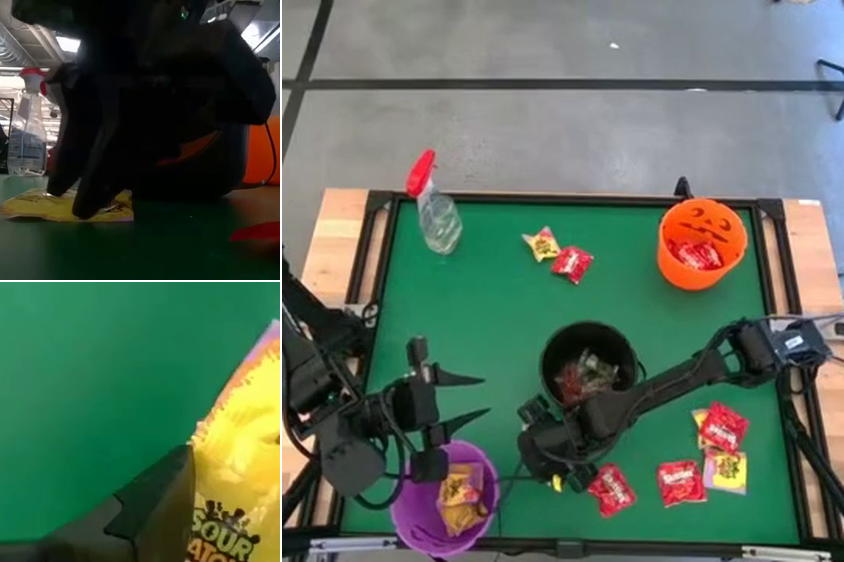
Query: Depth of the point at x=193, y=332 from the viewer?
Result: ~10.3 cm
Query: Give me the range from the camera to the point at x=207, y=475.
Result: ~10.1 cm
Query: dist the point at x=193, y=332 to the point at x=248, y=529?
Result: ~5.5 cm
Query: What's the depth of the point at x=64, y=422 in this frame?
Result: ~10.7 cm
Query: I want to know how far the point at x=97, y=327 is from the point at x=207, y=475.
Result: ~4.8 cm
Query: How far off is the point at x=248, y=529 from whoever took this picture?
Result: ~10.0 cm
